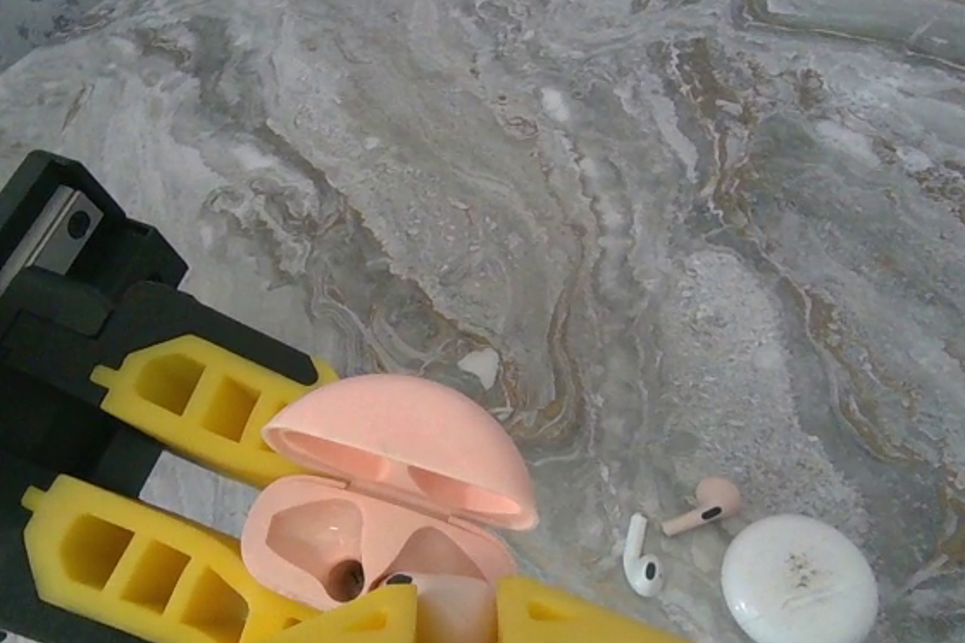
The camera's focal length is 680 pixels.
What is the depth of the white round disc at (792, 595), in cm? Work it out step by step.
Real span ≈ 4.8 cm
Edge pixels: (751, 637), (849, 539)
Apparent span = √((849 - 751)² + (637 - 539)²) = 139 px
Distance from the camera = focal length · real span / apparent span = 680 · 4.8 / 139 = 23.5 cm
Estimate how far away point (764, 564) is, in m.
0.234
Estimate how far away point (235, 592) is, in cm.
12.0
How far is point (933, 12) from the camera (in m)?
0.371
